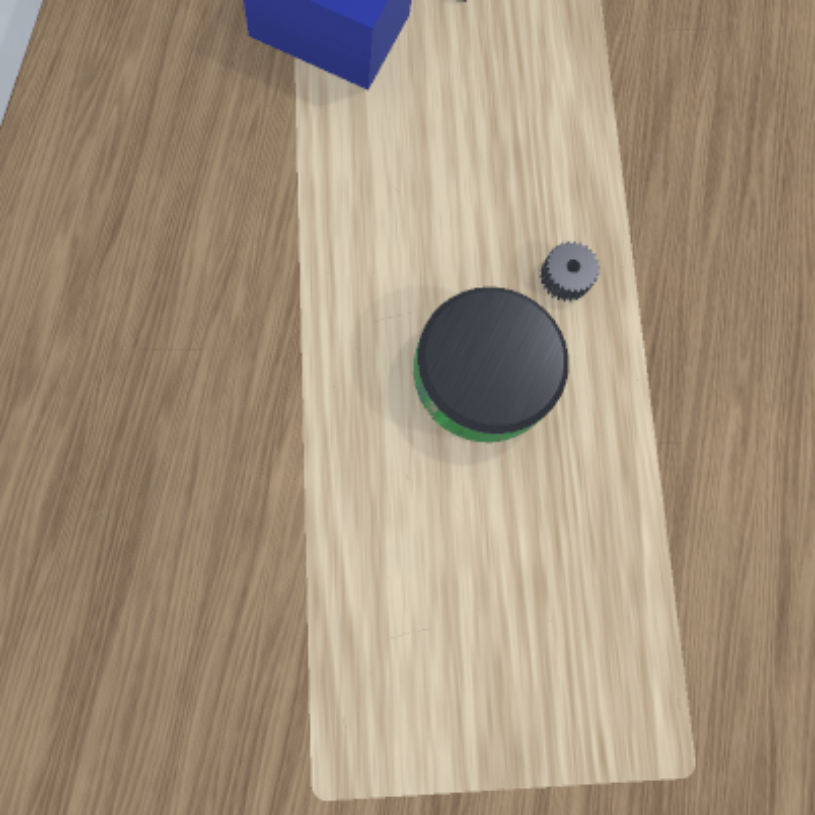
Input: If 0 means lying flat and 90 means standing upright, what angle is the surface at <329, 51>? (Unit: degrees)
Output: 90
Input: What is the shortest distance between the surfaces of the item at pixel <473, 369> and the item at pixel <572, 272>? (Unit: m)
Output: 0.023
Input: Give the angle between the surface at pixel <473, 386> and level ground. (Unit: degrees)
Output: 0
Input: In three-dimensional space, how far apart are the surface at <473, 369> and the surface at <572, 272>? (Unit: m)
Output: 0.104
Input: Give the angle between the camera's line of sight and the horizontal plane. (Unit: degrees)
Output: 76
